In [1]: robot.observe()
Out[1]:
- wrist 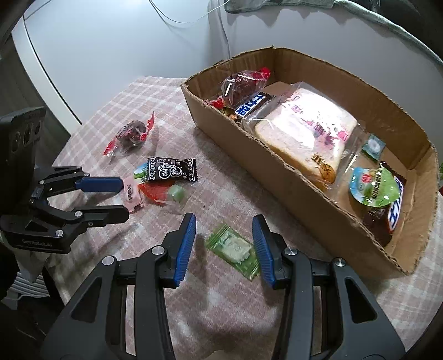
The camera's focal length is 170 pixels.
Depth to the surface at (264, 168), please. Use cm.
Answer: Depth: 11.6 centimetres.
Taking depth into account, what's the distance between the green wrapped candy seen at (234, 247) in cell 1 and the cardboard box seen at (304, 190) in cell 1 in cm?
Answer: About 7.2 centimetres apart.
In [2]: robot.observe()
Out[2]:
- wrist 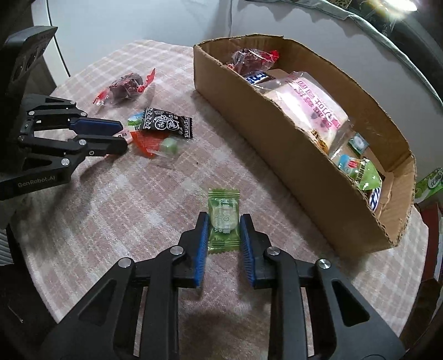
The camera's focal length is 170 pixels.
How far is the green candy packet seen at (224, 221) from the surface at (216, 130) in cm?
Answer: My estimate is 9.1 centimetres.
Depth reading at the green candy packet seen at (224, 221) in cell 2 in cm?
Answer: I'd estimate 11.9 centimetres.
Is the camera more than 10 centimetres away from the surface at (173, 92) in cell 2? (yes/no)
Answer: yes
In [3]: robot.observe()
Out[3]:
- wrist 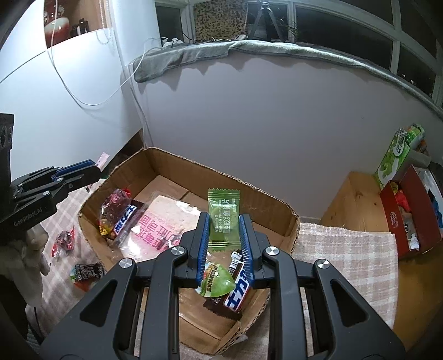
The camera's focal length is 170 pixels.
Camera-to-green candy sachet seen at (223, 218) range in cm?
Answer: Estimated at 11.9 centimetres.
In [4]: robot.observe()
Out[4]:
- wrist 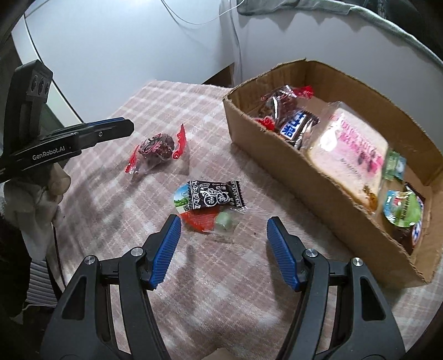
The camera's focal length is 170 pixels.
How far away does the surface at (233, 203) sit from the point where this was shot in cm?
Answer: Approximately 15.4 centimetres.
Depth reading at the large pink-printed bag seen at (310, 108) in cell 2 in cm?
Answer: Depth: 13.9 centimetres.
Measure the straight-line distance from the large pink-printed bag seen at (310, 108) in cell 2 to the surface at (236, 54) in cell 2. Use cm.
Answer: ~9.6 centimetres
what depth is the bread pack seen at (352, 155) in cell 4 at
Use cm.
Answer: Its depth is about 11.9 centimetres.
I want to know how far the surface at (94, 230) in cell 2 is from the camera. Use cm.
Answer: 10.8 centimetres or so.
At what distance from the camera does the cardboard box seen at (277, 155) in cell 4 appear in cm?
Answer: The cardboard box seen at (277, 155) in cell 4 sits about 12.8 centimetres away.
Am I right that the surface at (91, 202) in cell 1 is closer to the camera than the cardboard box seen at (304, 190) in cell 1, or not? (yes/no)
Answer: no
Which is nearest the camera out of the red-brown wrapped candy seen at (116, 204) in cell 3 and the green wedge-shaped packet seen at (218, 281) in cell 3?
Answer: Going with the green wedge-shaped packet.
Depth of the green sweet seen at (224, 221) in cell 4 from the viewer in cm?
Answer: Estimated at 14.2 centimetres.
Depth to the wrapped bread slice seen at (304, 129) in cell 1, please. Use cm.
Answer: 12.9 centimetres from the camera.
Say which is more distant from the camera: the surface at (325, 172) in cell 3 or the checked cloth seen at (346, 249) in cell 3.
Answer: That's the surface at (325, 172) in cell 3.
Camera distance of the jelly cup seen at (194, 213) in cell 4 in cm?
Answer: Maybe 14.3 centimetres.
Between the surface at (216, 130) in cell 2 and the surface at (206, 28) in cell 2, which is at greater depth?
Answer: The surface at (206, 28) in cell 2, by depth.
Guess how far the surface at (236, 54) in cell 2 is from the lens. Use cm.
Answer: It's about 15.0 centimetres away.
